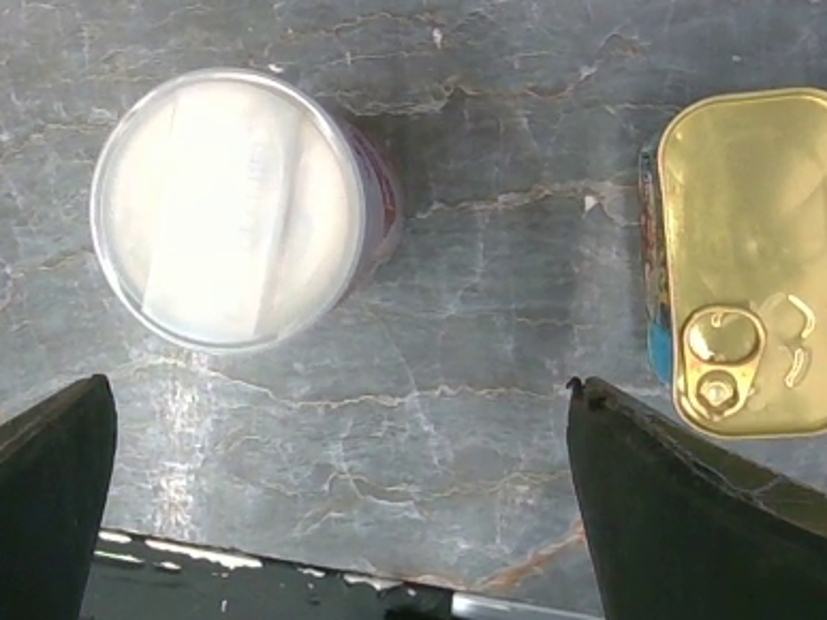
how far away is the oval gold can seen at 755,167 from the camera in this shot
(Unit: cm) Around 23.8 centimetres.
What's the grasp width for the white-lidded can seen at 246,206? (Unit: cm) 6.5 centimetres or so.
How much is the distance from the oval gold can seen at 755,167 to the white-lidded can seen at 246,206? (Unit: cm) It's about 14.9 centimetres.
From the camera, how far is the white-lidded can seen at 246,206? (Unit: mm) Somewhere near 189 millimetres.
